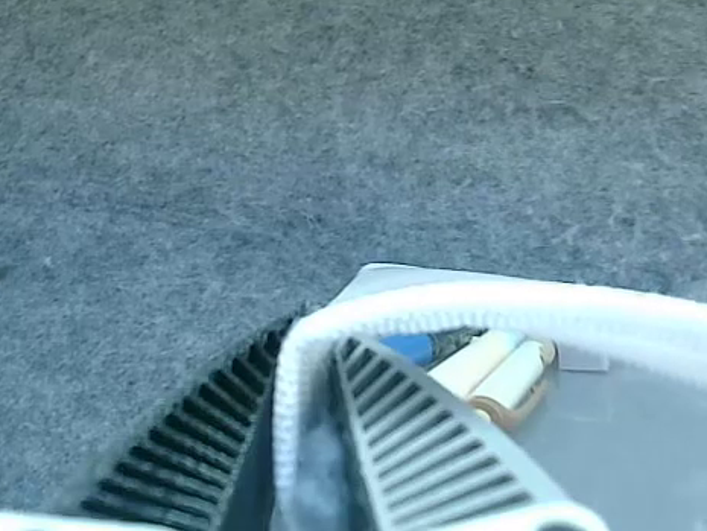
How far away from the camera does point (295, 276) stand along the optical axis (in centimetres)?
28.5

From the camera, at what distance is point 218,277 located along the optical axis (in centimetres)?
28.3

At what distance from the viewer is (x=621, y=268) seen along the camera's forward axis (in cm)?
28.8

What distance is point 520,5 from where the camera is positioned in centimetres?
32.0

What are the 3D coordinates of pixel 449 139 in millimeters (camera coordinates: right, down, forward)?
(42, -56, 303)

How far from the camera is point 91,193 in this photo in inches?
11.49

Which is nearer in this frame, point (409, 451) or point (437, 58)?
point (409, 451)

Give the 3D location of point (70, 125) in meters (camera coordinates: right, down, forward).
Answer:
(-0.126, -0.062, 0.300)

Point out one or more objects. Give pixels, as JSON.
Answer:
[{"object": "pouch", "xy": [636, 381]}]

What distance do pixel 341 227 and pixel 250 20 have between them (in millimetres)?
111

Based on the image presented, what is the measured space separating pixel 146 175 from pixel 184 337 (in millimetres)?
73

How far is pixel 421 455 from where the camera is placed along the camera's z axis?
0.302 ft

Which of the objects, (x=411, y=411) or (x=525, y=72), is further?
(x=525, y=72)

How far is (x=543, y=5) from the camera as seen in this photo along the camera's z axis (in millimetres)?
320

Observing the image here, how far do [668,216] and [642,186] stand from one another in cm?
1.6

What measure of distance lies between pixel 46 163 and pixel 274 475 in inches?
9.34

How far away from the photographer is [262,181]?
295mm
